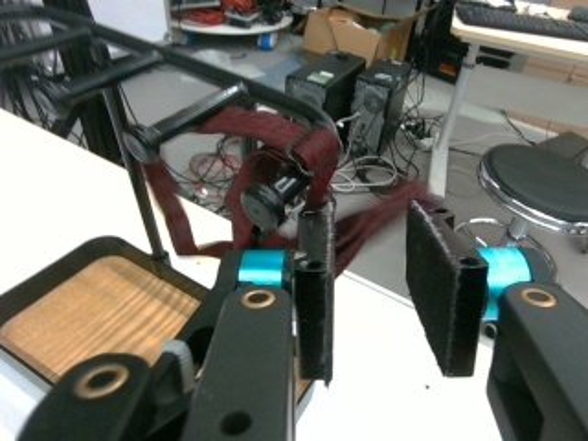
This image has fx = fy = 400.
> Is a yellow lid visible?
No
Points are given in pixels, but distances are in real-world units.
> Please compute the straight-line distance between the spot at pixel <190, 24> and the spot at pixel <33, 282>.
About 262.3cm
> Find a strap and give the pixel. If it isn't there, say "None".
<296, 153>
